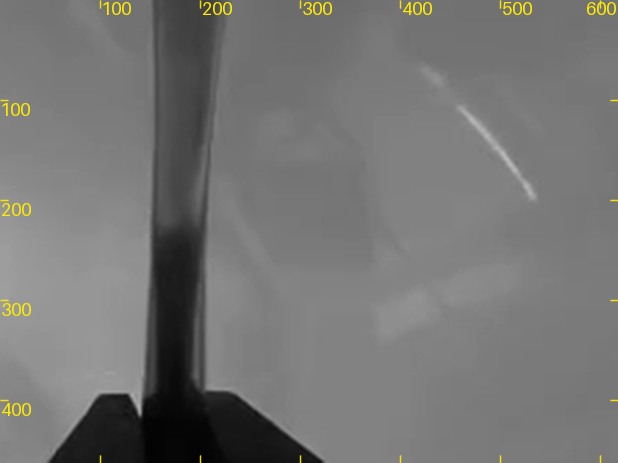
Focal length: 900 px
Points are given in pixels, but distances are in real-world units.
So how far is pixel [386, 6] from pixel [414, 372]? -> 62 mm
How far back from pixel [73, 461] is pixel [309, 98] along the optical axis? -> 46 mm
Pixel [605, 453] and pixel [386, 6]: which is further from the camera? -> pixel [605, 453]
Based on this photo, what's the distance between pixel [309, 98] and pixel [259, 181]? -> 14 mm
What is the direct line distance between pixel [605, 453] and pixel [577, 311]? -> 34 mm
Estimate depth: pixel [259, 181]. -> 133 mm
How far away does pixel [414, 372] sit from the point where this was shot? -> 155 mm
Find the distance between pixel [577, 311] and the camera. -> 148 mm
